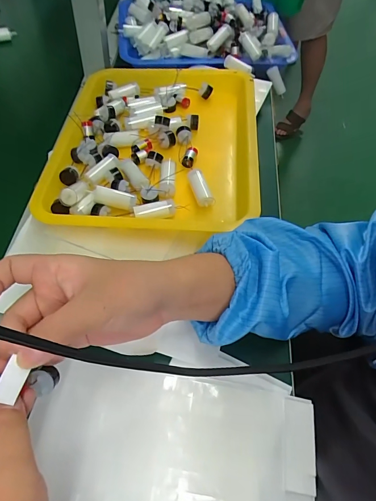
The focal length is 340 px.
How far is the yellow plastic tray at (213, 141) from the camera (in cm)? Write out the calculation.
Opposite edges: (30, 196), (260, 195)
Physical size: about 31.6 cm
Size in pixels = sqrt((260 - 30)^2 + (196 - 195)^2) = 230 px
Depth = focal length * physical size / size in pixels = 340 * 31.6 / 230 = 46.7 cm
